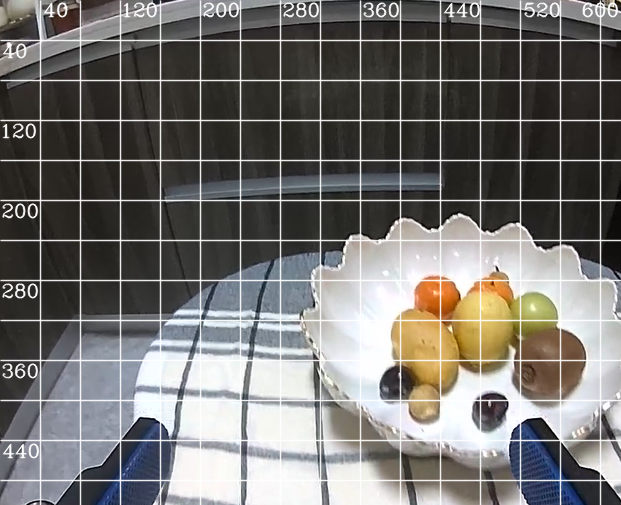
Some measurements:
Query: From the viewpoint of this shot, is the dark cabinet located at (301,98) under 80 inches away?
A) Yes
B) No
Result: A)
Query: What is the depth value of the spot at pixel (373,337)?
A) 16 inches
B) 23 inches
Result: A)
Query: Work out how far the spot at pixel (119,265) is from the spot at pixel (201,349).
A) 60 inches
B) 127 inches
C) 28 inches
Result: C)
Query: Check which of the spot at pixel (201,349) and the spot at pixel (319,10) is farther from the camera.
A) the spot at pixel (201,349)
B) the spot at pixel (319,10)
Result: B)
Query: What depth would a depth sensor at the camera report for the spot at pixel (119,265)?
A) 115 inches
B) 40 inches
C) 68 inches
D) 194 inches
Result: B)
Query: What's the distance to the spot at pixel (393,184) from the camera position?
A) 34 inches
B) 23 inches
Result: A)
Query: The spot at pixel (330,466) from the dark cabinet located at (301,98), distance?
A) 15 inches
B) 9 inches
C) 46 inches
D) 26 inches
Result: D)
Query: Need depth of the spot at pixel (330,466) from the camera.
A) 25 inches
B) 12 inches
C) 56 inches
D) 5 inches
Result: B)
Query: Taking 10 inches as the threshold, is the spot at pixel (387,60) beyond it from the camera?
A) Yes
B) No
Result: A)
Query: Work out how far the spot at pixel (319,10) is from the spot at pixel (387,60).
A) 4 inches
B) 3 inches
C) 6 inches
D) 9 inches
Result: C)
